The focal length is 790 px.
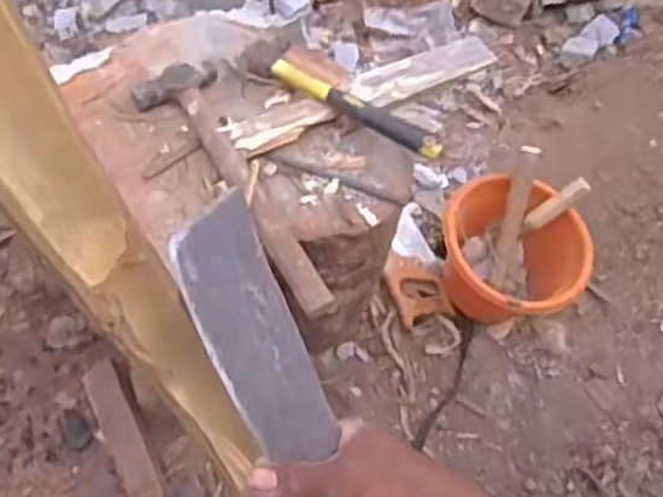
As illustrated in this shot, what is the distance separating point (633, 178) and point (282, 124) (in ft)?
3.077

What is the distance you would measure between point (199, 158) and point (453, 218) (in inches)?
21.17

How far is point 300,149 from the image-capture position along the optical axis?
89.3 centimetres

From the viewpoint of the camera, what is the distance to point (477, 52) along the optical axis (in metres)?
0.989

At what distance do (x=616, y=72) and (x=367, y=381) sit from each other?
88.7cm

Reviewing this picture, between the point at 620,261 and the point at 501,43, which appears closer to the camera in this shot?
the point at 620,261

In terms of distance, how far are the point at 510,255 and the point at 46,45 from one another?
3.065 feet

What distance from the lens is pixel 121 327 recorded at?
0.435 meters

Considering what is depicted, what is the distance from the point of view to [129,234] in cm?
42.8

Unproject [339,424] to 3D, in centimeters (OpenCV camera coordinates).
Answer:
(0.5, 10.9, 49.0)

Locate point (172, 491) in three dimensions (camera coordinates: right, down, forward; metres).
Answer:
(-0.241, 0.369, 1.196)

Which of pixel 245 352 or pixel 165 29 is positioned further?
pixel 165 29

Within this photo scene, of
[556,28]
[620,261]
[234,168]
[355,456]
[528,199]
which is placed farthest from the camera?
[556,28]

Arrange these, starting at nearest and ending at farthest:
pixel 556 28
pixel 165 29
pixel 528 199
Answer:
pixel 165 29 < pixel 528 199 < pixel 556 28

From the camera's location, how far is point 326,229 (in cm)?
87.4

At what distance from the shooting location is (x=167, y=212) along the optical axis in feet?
2.751

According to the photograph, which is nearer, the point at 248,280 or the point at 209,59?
the point at 248,280

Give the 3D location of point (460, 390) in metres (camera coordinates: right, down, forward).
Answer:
(0.223, 0.246, 1.379)

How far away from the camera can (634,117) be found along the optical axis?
5.308 ft

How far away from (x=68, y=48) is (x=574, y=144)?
0.997 meters

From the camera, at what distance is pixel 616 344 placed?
1.415 meters

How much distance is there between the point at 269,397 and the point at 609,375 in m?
1.065

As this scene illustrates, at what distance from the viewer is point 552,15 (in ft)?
6.477
